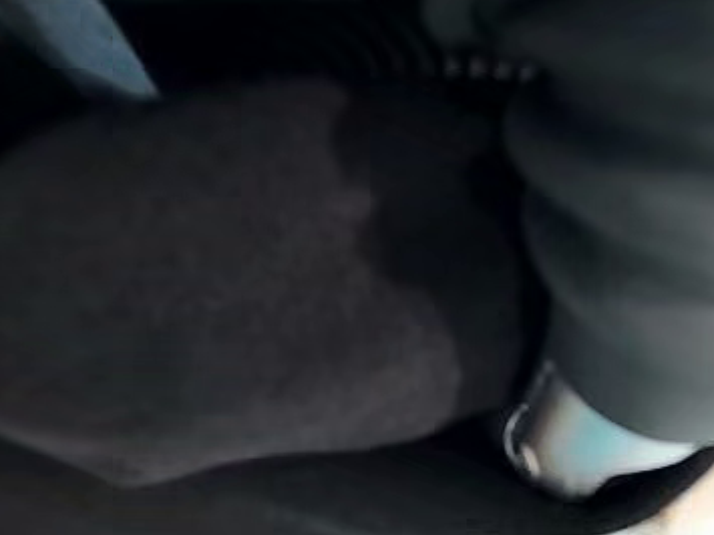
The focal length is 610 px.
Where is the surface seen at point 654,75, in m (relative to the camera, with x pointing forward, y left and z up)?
(0.059, -0.029, 0.018)

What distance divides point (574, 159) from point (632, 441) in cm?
3.9

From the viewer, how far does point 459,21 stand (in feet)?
0.237

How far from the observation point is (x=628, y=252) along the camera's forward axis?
0.070 meters

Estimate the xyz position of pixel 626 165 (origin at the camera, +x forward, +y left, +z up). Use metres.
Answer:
(0.065, -0.029, 0.011)

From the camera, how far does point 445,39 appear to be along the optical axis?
0.076 m

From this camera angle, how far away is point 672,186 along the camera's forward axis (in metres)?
0.063

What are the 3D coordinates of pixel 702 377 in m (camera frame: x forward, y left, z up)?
(0.076, -0.045, -0.014)

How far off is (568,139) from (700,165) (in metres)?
0.014

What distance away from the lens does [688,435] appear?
0.079 metres

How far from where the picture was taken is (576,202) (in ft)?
0.230

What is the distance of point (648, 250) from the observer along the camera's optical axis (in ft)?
0.223

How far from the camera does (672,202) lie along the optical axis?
0.064 meters

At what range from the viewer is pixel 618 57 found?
6.0 centimetres
